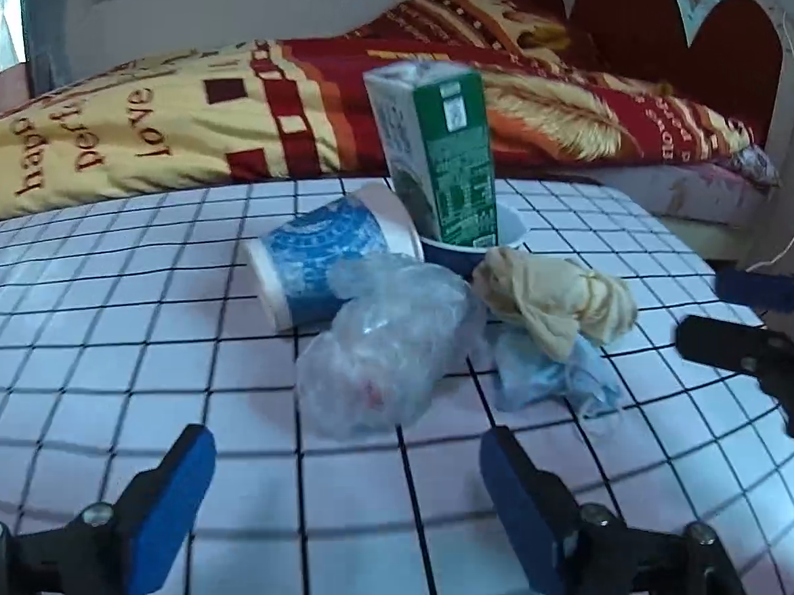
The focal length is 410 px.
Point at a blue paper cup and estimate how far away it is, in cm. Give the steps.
Pixel: (289, 261)
Edges: (258, 293), (412, 222)
Size in pixels = √((412 - 258)² + (293 - 222)²) = 170 px
Physical size ≈ 8.9 cm
Depth = focal length × physical size / size in pixels = 410 × 8.9 / 170 = 21.5 cm
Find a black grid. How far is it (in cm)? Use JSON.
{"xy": [3, 371], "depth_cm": 20.0}
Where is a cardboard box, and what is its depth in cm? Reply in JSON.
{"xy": [429, 105], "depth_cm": 15.8}
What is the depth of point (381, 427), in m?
0.182
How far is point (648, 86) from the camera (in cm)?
74.5
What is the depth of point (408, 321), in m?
0.158
